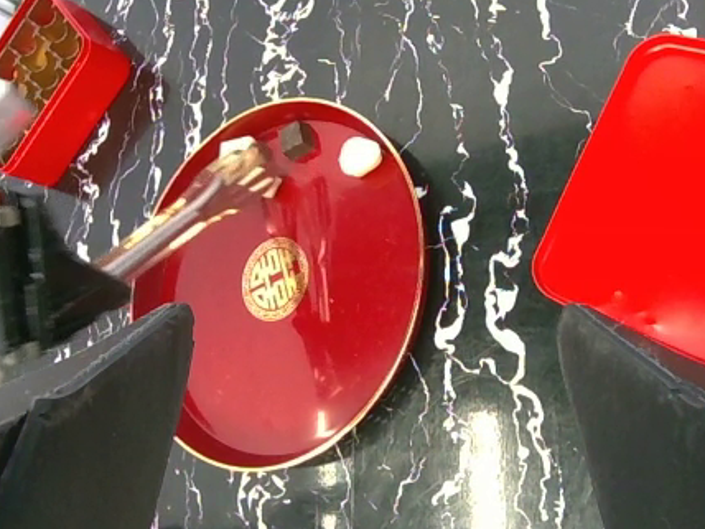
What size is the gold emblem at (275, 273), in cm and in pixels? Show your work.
Actual size: about 7.0 cm
Endpoints: (275, 238), (275, 320)
Size in pixels = 320 - 238 = 82 px
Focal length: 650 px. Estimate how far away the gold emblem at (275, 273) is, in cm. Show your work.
Distance from the camera = focal length * actual size / size in pixels = 650 * 7.0 / 82 = 55.5 cm
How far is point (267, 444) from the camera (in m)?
0.50
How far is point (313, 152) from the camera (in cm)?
54.8
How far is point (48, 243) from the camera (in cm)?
36.4
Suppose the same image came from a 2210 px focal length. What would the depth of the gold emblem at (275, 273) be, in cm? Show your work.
Distance from the camera = focal length * actual size / size in pixels = 2210 * 7.0 / 82 = 188.7 cm
